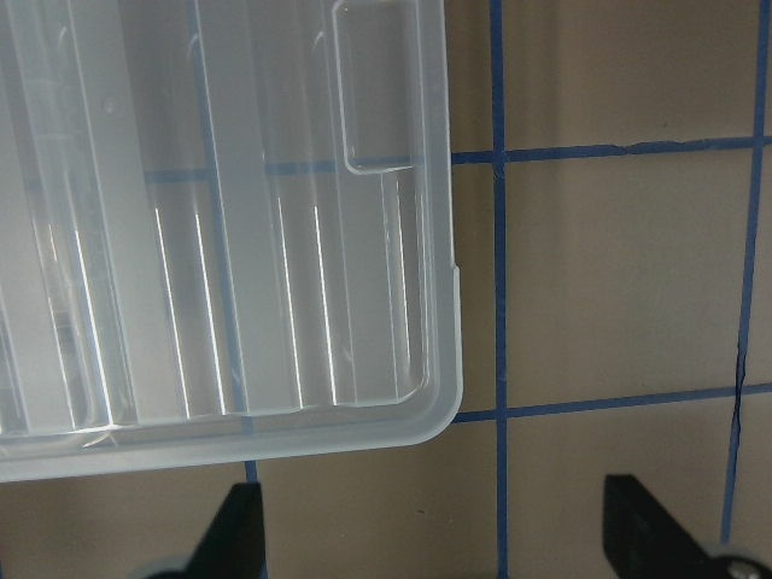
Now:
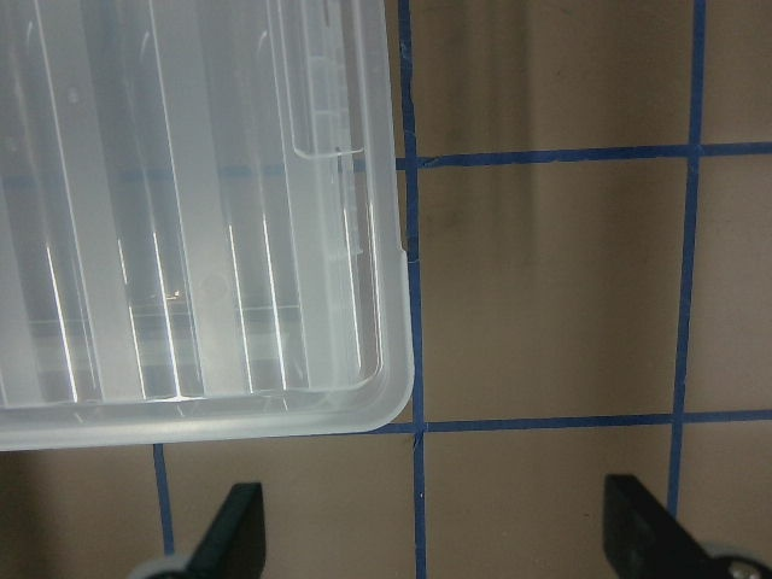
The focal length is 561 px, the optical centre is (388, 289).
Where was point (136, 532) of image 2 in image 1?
out of view
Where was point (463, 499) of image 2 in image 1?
[300, 505]
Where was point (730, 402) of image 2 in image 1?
[549, 395]
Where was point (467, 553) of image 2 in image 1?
[308, 557]
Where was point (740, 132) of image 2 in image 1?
[540, 137]
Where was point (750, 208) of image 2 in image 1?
[555, 210]
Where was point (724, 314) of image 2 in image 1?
[537, 312]
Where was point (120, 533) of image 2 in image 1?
out of view
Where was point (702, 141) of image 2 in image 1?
[505, 147]
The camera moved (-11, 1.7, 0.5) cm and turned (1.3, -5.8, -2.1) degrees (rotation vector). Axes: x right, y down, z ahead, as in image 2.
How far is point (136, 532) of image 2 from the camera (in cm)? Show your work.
Same point in image 1: out of view, so can't triangulate
Depth by eye ≈ 54.9 cm
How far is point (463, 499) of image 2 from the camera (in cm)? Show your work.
Same point in image 1: (300, 505)
Lens distortion: small
Without the rotation = (300, 505) rotated by (-1.3, 5.8, 2.1) degrees = (349, 515)
Parallax in x = 349 - 463 = -114 px
Pixels from centre = 349 - 388 = -39 px
Depth = (focal length * move right - pixels from centre * move ahead) / parallax = (561 * (-11) - (-39) * 0.5) / (-114) = (-6171 - (-19.5)) / (-114) = -6151.5 / (-114) = 54.0 cm
